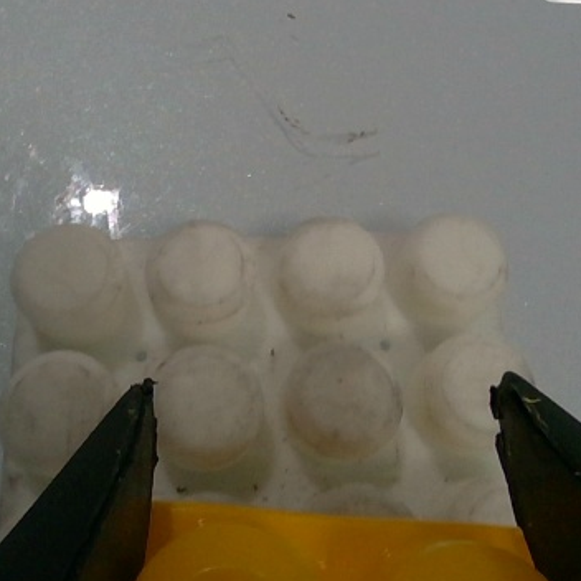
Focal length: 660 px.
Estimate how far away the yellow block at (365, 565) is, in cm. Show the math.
True size ≈ 4.7 cm
Edges: (144, 565), (533, 565)
Size in pixels = 533 - 144 = 389 px
Distance = focal length · true size / size in pixels = 660 · 4.7 / 389 = 8.0 cm
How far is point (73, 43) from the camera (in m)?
0.218
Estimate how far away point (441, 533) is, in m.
0.082
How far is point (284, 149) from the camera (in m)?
0.203
